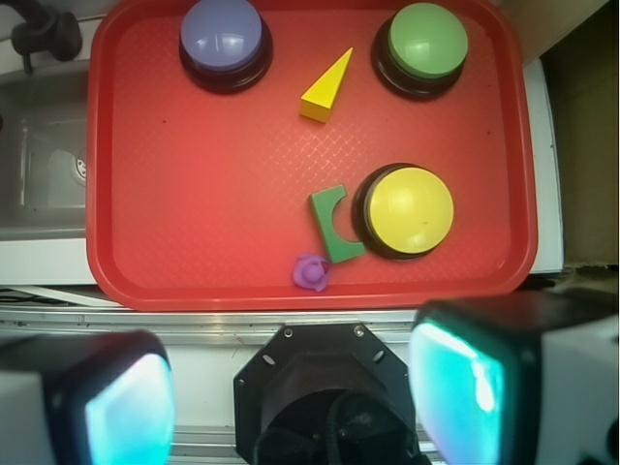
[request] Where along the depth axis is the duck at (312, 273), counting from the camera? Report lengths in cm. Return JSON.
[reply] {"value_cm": 26.9}
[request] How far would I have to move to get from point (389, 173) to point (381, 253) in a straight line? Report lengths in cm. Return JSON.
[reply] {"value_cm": 7.0}
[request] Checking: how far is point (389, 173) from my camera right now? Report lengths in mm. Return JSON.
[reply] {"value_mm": 262}
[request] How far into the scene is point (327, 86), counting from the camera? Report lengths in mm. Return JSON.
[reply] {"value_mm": 263}
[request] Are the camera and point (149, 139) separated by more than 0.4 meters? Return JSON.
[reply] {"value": false}
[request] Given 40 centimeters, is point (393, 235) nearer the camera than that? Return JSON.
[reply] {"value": true}
